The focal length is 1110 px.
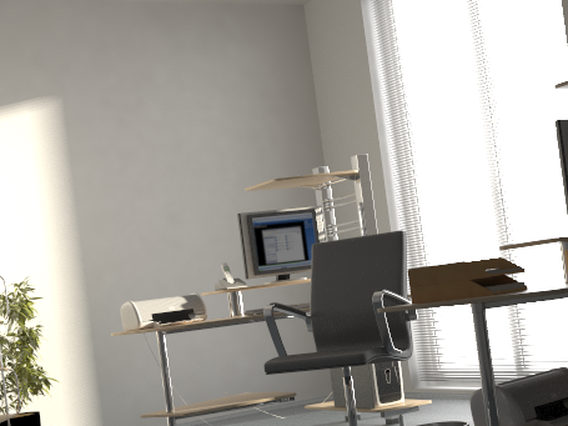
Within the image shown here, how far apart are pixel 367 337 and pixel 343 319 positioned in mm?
143

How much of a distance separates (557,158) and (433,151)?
1.21 metres

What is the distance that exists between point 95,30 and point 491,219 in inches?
118

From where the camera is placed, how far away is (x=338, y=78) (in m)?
8.16

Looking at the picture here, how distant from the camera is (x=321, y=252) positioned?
535cm

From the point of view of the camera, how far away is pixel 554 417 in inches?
141

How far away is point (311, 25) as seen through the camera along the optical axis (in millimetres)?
8458

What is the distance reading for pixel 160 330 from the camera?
573cm

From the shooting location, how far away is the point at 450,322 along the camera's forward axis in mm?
7283

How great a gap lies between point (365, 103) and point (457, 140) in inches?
35.4

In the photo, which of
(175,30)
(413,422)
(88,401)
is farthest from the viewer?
(175,30)

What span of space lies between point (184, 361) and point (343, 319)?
110 inches

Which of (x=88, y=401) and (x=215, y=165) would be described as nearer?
(x=88, y=401)

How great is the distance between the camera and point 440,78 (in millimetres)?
7204

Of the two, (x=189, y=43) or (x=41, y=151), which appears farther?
(x=189, y=43)

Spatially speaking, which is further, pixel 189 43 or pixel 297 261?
pixel 189 43

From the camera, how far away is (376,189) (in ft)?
25.7

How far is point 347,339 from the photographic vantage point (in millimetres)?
5187

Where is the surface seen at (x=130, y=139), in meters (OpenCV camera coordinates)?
(-1.05, -0.50, 7.78)

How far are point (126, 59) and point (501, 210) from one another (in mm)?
2832

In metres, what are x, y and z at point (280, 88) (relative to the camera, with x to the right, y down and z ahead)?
(-0.02, -0.93, 8.35)

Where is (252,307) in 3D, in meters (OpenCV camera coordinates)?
(-0.22, 0.69, 8.03)

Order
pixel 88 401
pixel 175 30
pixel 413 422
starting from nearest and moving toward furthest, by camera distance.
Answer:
pixel 413 422 < pixel 88 401 < pixel 175 30
